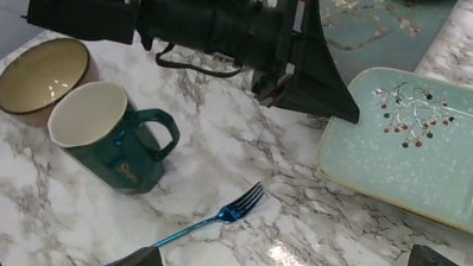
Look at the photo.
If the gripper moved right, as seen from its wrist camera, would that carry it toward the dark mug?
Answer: no
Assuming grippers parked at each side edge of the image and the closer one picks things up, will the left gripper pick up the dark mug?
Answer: yes
